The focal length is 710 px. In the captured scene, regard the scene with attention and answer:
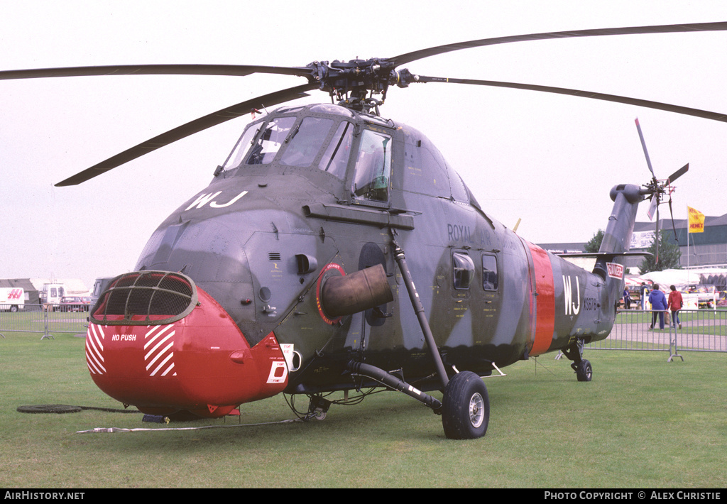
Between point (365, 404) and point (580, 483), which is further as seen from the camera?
point (365, 404)

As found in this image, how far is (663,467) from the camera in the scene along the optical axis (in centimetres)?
713

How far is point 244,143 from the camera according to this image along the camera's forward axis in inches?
370

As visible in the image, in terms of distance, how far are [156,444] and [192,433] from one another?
0.85 meters

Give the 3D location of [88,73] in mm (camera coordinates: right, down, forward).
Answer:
(-3005, -1951, 7758)

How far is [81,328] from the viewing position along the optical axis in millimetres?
33188

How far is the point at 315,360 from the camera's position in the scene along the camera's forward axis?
8.20 m

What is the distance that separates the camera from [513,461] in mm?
7484

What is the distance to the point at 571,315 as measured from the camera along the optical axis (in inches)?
553

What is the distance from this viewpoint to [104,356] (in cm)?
705

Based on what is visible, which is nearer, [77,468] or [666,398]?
[77,468]

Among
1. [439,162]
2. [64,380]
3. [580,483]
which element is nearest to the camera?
[580,483]

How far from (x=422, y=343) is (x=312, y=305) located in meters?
2.26

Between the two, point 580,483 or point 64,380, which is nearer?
point 580,483

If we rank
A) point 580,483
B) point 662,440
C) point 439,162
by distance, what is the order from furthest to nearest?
point 439,162 → point 662,440 → point 580,483

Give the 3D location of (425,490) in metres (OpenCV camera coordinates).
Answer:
(0.55, 2.09, 6.23)

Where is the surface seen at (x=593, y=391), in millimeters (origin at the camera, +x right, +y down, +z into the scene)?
(4381, 2661, 13547)

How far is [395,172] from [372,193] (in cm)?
63

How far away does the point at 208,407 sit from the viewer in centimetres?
730

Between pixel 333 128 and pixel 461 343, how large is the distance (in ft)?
12.1

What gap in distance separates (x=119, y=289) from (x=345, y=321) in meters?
2.63

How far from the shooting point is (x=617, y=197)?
1719cm

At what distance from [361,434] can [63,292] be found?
237 feet
